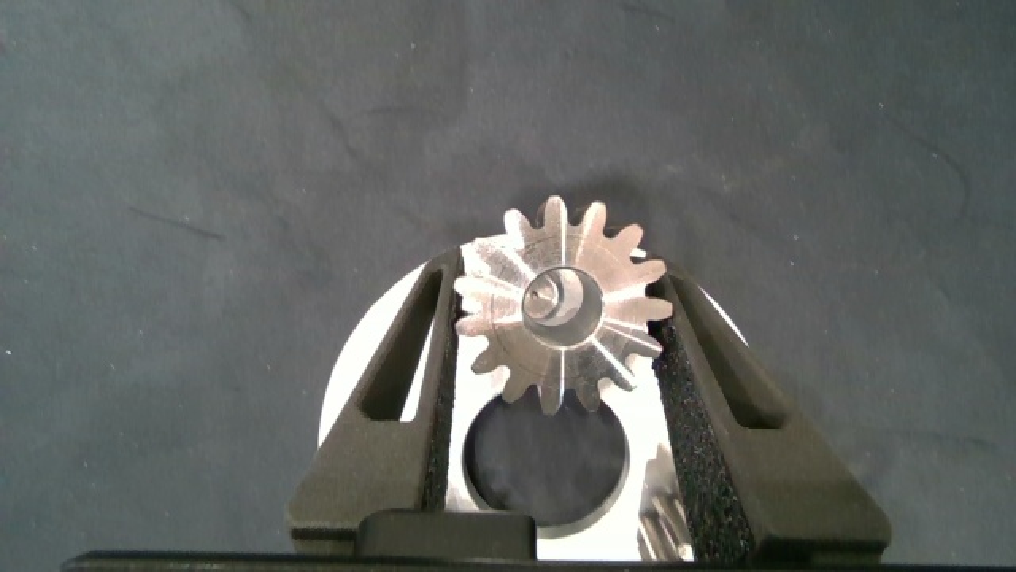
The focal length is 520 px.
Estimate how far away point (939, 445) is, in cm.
16.2
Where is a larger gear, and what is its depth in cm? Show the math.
Position in the image: (559, 307)
Edges: (553, 197), (569, 389)
Span in pixels = √((569 - 553)² + (389 - 197)²) = 193 px
True span ≈ 3.8 cm
Depth = focal length × true span / span in pixels = 520 × 3.8 / 193 = 10.2 cm
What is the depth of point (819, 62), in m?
0.150
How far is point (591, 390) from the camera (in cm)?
10.2
